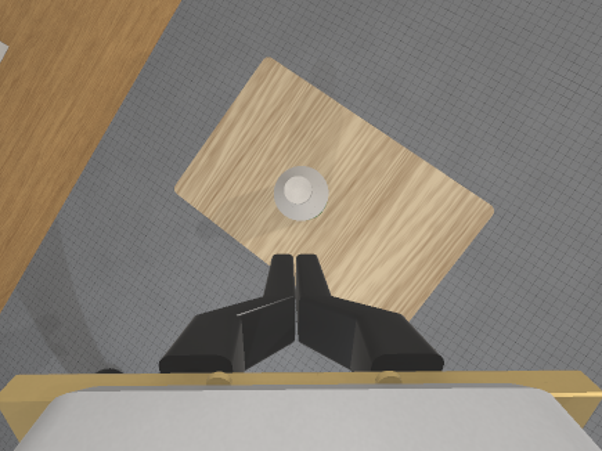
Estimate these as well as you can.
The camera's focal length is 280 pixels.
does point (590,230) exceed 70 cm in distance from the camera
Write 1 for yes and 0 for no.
0
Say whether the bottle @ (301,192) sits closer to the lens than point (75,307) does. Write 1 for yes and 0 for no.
1
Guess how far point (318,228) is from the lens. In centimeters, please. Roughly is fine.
44 cm, roughly.
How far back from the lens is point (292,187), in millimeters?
298 mm from the camera.
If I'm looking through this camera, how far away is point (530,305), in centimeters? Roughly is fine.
42 cm.
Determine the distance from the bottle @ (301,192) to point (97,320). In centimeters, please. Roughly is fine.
~43 cm
